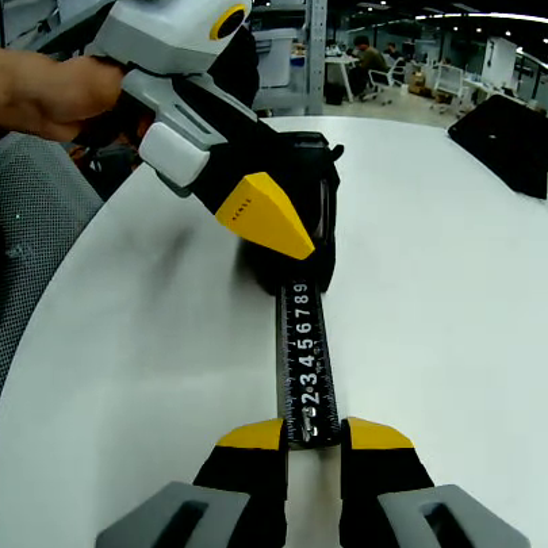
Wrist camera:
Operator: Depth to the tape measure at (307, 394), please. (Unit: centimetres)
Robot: 11.8 centimetres
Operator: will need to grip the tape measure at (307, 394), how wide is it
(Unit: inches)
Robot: 0.9 inches
